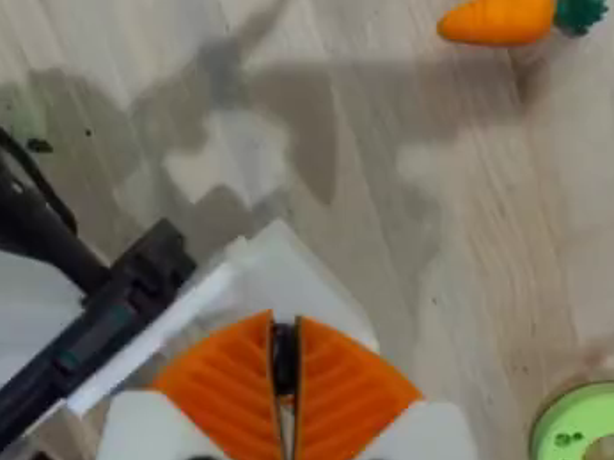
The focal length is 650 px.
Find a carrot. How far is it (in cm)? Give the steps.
Position in the image: (488, 23)
Edges: (439, 21), (595, 21)
Size in pixels = 595 - 439 = 156 px
True size: about 7.5 cm
Depth = focal length * true size / size in pixels = 650 * 7.5 / 156 = 31.2 cm
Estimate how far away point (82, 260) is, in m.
0.22
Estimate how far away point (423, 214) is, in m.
0.38
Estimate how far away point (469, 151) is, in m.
0.36
